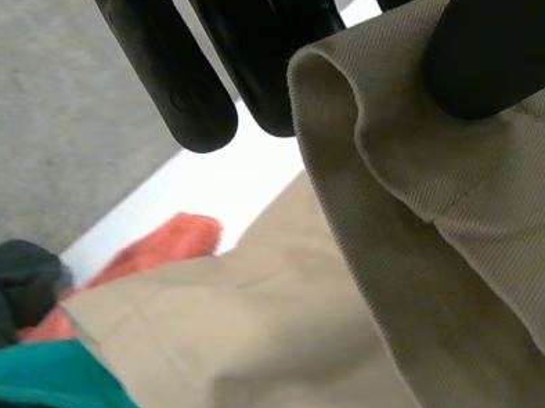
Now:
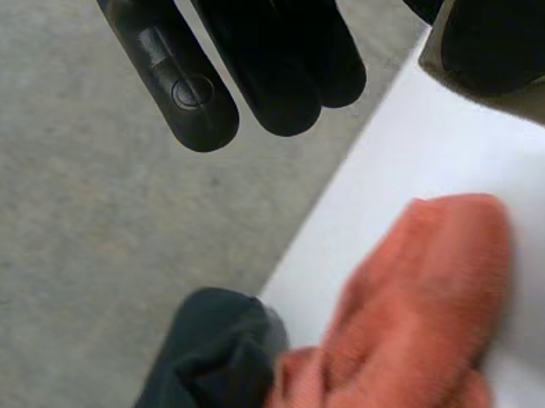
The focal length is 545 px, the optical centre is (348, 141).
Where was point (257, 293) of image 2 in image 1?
[59, 253]
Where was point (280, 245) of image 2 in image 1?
[88, 221]
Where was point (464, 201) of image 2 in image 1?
[202, 220]
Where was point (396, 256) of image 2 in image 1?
[157, 243]
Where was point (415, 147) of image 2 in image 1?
[201, 178]
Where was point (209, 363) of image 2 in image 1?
[17, 282]
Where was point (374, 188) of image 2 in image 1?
[167, 198]
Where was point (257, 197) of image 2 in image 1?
[81, 181]
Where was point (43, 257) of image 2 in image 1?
out of view
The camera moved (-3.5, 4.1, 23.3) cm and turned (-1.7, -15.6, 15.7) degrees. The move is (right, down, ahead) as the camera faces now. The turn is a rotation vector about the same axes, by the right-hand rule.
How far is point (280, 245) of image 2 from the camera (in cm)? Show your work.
In image 1: (88, 221)
Lens distortion: small
With the camera's turn undone = (88, 221) rotated by (1.7, 15.6, -15.7) degrees = (278, 242)
Disparity in y = 242 - 245 = -3 px, too small to triangulate
Estimated depth: about 56.3 cm
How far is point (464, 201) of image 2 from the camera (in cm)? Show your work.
In image 1: (202, 220)
Lens distortion: small
With the camera's turn undone = (202, 220) rotated by (1.7, 15.6, -15.7) degrees = (376, 217)
Disparity in x = 376 - 464 = -88 px
Pixels from centre = 376 - 348 = 28 px
Depth = (focal length * move right - pixels from centre * move ahead) / disparity = (545 * (-3.5) - 28 * 23.3) / (-88) = (-1907.5 - 652.4) / (-88) = -2559.9 / (-88) = 29.1 cm
